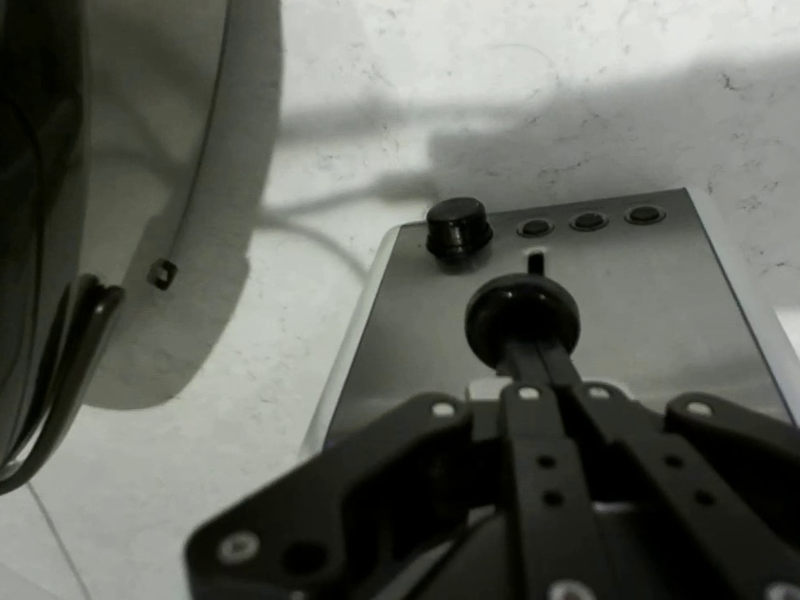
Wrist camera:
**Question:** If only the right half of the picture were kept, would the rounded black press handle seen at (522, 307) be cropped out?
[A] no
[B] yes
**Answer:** [A] no

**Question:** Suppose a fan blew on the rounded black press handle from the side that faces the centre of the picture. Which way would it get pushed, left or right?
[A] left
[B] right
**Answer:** [B] right

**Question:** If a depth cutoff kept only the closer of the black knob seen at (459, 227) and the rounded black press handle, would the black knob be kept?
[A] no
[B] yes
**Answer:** [A] no

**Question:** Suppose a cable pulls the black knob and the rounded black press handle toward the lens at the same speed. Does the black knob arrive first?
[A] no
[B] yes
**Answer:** [A] no

